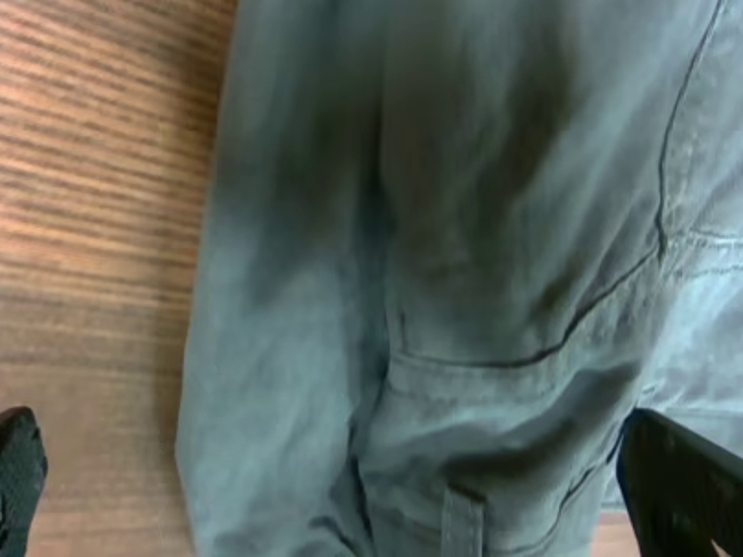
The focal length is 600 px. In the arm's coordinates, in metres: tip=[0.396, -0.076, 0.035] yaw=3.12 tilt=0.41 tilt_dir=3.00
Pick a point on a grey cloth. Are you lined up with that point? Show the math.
Grey cloth: pixel (565, 201)
Where the gripper would land: (250, 287)
Offset right in the image ≈ 0.076 m
Offset up in the image ≈ 0.012 m
Image right, in the arm's axes = (cos(yaw), sin(yaw)) = (cos(3.12), sin(3.12)) = (-1.000, 0.022)
Image up, in the arm's axes = (-sin(yaw), cos(yaw)) = (-0.022, -1.000)
Move = offset right * image right + offset up * image up = 0.076 * (-1.000, 0.022) + 0.012 * (-0.022, -1.000) = (-0.076, -0.010) m
New position = tip + move = (0.396, -0.076) + (-0.076, -0.010) = (0.320, -0.086) m
Distance to move = sqrt((-0.076)^2 + (-0.010)^2) = 0.077 m
Lined up (within 0.02 m)? 0.077 >= 0.02, so no
